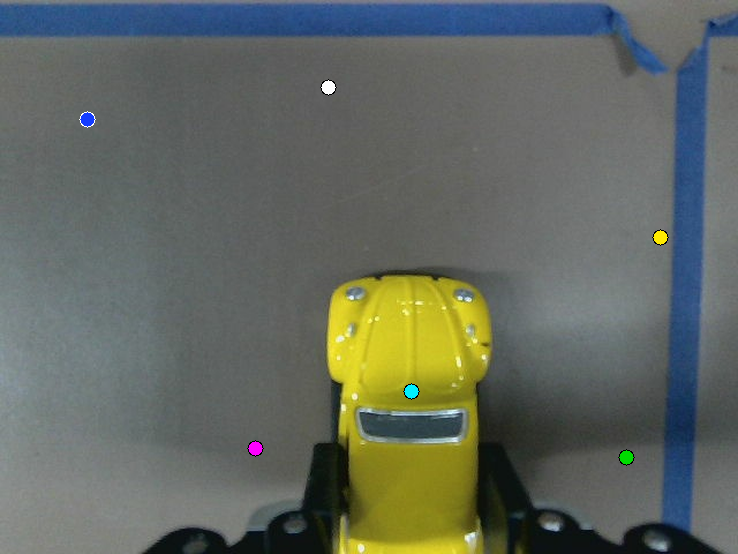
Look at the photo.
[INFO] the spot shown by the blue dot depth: 16.8 centimetres
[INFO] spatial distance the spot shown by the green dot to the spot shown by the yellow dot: 7.4 centimetres
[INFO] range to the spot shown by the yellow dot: 17.4 centimetres
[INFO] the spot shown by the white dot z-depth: 16.9 centimetres
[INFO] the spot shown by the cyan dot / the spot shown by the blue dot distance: 13.2 centimetres
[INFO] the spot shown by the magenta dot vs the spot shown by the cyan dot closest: The spot shown by the cyan dot
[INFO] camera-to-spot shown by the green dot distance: 17.9 centimetres
